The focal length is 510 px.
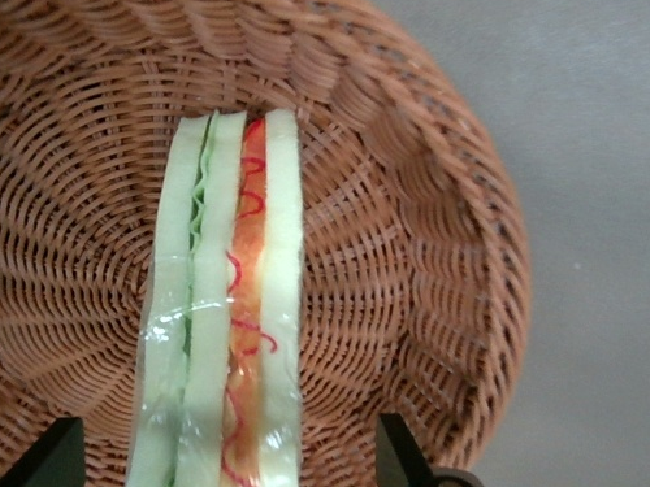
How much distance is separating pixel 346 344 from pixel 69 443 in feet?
0.467

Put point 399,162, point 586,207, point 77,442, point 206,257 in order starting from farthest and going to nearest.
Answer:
1. point 586,207
2. point 399,162
3. point 206,257
4. point 77,442

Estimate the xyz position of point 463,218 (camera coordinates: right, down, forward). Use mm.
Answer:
(51, -9, 191)

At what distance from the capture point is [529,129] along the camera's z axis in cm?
22.4

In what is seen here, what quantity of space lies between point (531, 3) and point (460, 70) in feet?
0.119

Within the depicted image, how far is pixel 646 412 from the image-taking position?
0.285 m

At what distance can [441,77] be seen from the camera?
166 millimetres

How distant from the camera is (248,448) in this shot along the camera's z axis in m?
0.146

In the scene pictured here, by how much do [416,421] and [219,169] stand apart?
15.0 cm

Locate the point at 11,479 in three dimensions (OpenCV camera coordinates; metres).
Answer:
(-0.069, 0.052, 0.107)

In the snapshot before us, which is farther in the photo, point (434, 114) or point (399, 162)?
point (399, 162)

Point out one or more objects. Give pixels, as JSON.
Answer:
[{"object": "clear-wrapped triangular white-bread sandwich", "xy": [221, 334]}]

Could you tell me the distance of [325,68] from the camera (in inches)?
7.07

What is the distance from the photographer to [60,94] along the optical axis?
0.660ft

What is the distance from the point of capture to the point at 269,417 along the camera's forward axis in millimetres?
150

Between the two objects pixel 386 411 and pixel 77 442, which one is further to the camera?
pixel 386 411

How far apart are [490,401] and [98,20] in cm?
21.4

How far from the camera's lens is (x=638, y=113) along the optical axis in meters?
0.222
